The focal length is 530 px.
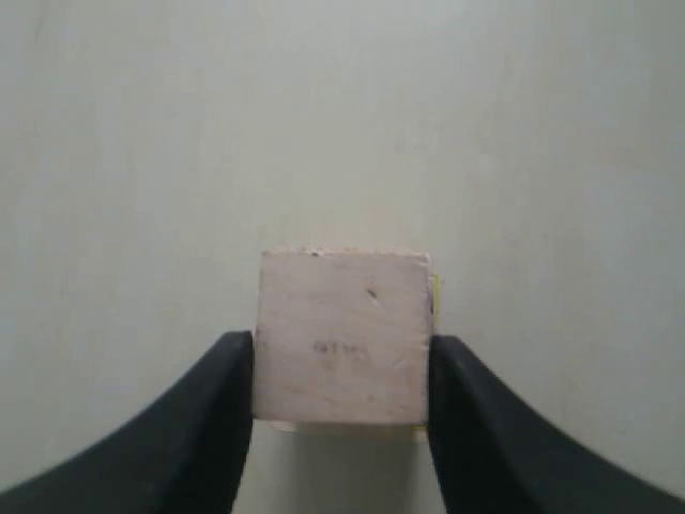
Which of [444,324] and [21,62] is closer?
[444,324]

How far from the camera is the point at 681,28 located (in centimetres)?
38.1

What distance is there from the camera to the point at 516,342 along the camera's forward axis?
0.34 meters

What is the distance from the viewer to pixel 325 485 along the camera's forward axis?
6.3 centimetres

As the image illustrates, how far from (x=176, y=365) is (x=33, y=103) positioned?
22.2cm

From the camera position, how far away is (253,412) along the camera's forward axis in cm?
11.8

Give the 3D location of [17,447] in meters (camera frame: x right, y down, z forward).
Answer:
(-0.204, 0.136, 0.336)

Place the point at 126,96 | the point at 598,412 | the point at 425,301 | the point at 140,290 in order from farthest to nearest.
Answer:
the point at 126,96 → the point at 140,290 → the point at 598,412 → the point at 425,301

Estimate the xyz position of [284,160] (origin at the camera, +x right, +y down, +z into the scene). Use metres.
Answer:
(-0.040, -0.051, 0.371)

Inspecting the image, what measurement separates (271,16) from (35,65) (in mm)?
180

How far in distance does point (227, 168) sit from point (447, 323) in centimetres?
18.5

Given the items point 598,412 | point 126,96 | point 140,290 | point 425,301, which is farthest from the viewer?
point 126,96

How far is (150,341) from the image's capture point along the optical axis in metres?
0.35

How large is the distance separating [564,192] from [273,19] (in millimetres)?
244

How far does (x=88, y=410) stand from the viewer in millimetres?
339

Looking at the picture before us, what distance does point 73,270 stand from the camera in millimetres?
360

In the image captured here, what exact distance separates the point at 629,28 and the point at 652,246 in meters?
0.16

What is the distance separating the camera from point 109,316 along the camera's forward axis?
352 millimetres

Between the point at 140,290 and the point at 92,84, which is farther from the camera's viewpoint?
the point at 92,84

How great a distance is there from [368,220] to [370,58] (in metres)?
0.12

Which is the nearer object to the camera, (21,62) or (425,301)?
(425,301)

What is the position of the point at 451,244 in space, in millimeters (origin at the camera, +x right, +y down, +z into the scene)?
(74, 8, 352)

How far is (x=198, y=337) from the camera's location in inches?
13.64
